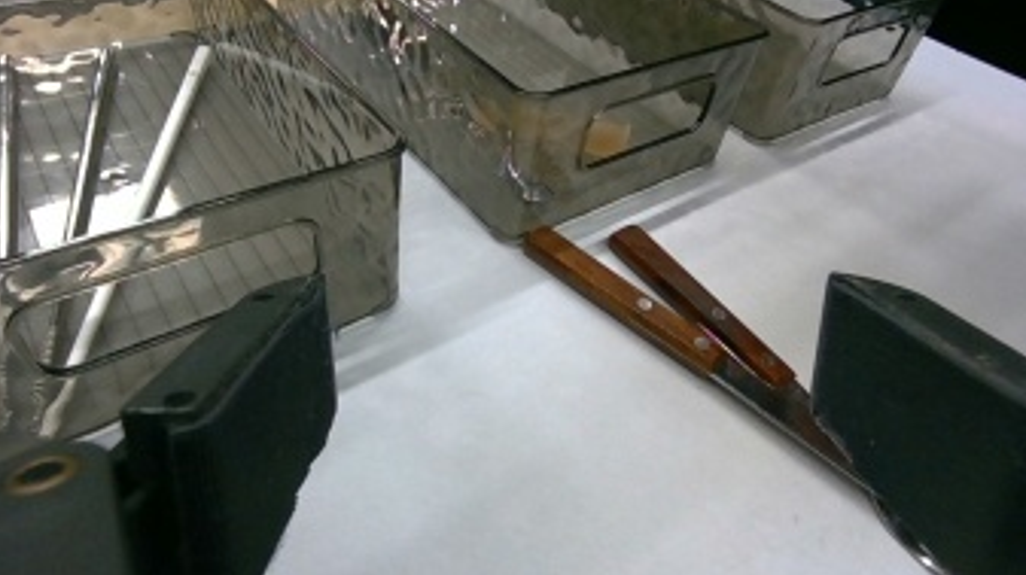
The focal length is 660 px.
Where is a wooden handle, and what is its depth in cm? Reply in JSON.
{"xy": [646, 257], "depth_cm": 28.9}
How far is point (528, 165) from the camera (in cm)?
26.8
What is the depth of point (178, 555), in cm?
6.6
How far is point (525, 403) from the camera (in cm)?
23.8
